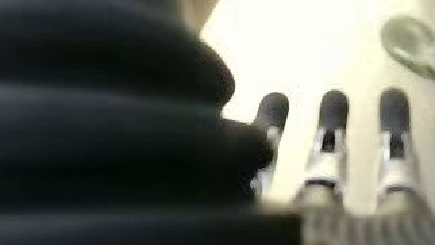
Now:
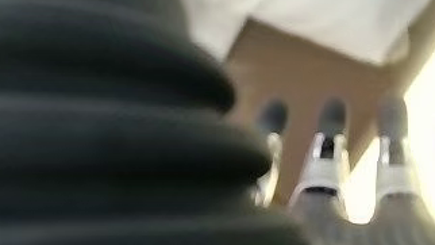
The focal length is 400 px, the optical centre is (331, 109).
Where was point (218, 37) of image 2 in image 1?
out of view
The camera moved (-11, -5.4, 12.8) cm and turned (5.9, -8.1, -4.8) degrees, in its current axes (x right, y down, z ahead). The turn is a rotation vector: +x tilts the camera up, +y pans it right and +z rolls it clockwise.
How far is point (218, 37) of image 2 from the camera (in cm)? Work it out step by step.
Same point in image 1: out of view, so can't triangulate
Depth by eye ≈ 37.2 cm
